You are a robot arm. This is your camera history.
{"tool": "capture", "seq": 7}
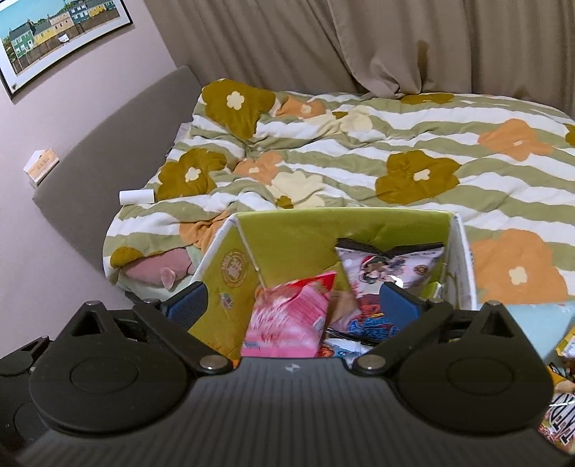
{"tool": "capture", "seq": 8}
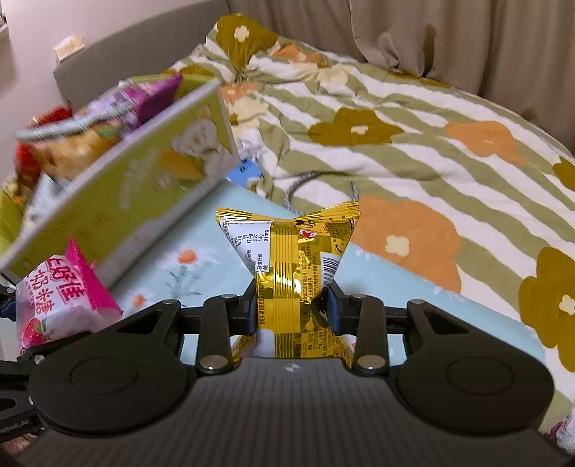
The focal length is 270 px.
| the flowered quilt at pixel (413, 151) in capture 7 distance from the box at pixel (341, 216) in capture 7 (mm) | 629 |
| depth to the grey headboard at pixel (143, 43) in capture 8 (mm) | 937 |
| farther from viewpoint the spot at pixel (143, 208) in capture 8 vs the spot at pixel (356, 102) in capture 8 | spot at pixel (356, 102) in capture 8 |
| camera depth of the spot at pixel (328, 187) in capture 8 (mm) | 564 |
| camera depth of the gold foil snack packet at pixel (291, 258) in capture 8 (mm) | 123 |
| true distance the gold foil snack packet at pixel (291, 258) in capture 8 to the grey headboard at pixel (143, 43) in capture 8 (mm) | 1430 |
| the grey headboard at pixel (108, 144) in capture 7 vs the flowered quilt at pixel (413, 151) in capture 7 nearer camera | flowered quilt |
